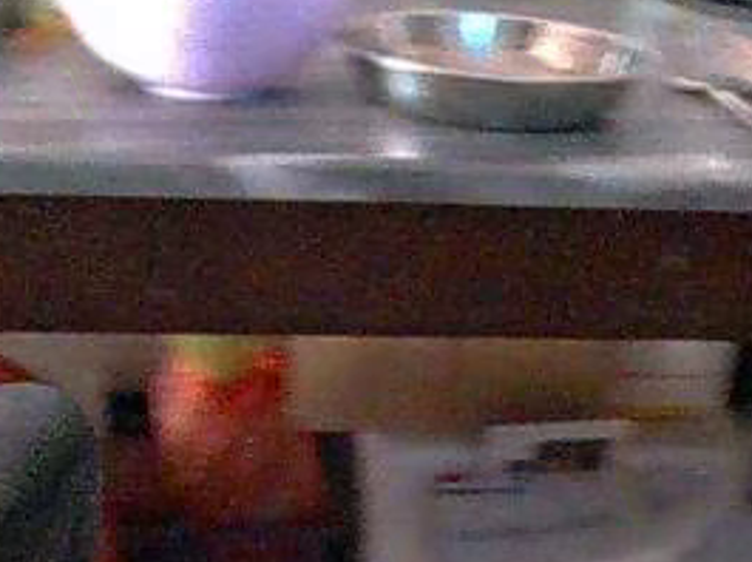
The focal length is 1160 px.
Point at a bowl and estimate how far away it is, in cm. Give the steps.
Position in the image: (202, 15)
Endpoints: (66, 15), (344, 15)
Apparent span = 344 - 66 = 278 px
True span ~ 13.1 cm
Depth = focal length * true span / apparent span = 1160 * 13.1 / 278 = 54.7 cm
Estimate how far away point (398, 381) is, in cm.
108.4
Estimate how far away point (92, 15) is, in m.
0.527
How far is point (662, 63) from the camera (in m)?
0.698
